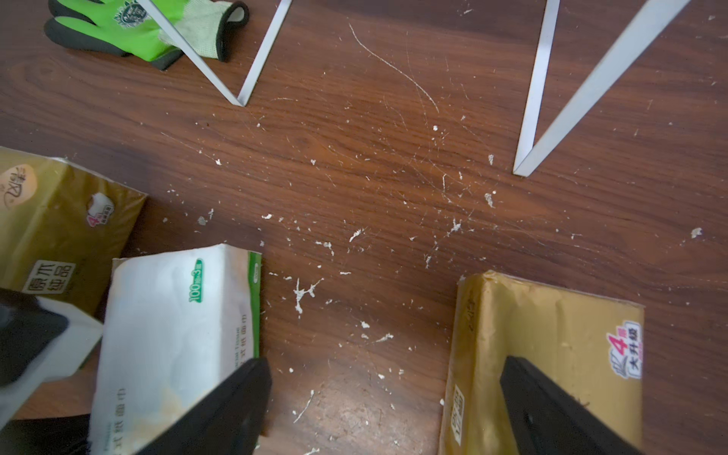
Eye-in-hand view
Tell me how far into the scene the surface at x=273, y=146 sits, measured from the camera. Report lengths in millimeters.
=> The camera is 267mm from the surface at x=273, y=146.
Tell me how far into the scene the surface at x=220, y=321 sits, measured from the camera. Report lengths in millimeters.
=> The camera is 171mm from the surface at x=220, y=321.
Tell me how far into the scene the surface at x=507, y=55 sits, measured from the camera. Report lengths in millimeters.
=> The camera is 267mm from the surface at x=507, y=55.
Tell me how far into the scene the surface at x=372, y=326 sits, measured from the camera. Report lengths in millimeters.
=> The camera is 214mm from the surface at x=372, y=326.
